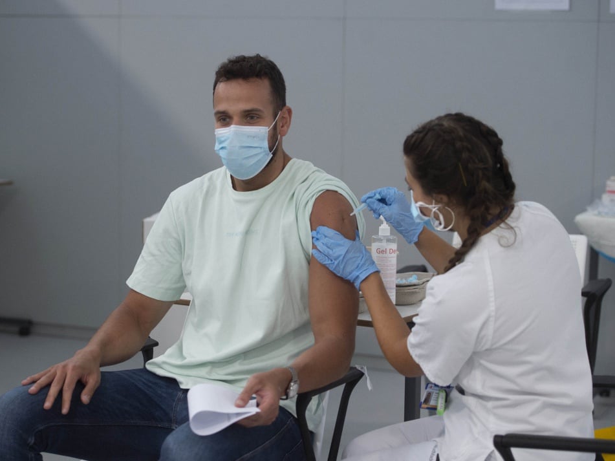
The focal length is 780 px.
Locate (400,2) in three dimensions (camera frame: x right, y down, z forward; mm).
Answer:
(431, -1053, 3602)

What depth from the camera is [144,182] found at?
406 centimetres

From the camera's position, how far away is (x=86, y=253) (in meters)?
4.21

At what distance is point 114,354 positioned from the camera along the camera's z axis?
6.10 feet

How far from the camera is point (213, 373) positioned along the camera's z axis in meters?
1.80

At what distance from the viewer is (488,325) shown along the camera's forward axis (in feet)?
4.44

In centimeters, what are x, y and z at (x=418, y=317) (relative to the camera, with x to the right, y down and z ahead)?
(20, 16, 143)

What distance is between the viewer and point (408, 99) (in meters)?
3.66

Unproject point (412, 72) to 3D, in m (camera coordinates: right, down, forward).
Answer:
(0.49, -0.74, 3.64)

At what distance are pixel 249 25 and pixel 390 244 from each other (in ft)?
6.95

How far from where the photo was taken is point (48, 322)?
433 centimetres

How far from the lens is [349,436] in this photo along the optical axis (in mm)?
3037

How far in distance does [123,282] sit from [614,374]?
2.48 meters

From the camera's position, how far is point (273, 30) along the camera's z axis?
3769 mm

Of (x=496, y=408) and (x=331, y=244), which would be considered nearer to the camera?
(x=496, y=408)

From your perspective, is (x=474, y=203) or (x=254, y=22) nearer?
(x=474, y=203)

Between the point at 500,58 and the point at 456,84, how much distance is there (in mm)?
220

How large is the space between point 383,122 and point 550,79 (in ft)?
2.53

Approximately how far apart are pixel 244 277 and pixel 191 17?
2.38m

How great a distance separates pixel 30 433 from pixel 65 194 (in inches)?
109

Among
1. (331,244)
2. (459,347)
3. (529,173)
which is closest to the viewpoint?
(459,347)

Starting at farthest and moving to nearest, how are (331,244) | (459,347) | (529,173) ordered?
1. (529,173)
2. (331,244)
3. (459,347)
